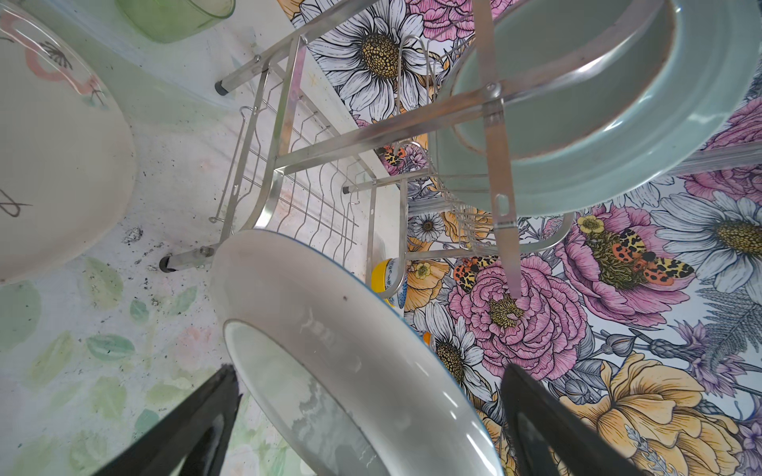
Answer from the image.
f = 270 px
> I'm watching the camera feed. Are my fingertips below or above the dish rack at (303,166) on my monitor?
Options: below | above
below
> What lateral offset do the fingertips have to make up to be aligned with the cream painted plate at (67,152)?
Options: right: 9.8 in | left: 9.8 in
left: 9.8 in
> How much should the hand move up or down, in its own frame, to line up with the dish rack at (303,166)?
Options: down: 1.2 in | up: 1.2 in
up: 1.2 in
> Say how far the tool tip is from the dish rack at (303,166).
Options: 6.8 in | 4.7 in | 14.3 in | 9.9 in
6.8 in
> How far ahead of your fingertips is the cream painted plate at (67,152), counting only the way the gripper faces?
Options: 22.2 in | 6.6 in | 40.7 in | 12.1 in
6.6 in
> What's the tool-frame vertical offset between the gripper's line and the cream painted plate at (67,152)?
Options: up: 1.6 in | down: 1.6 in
up: 1.6 in
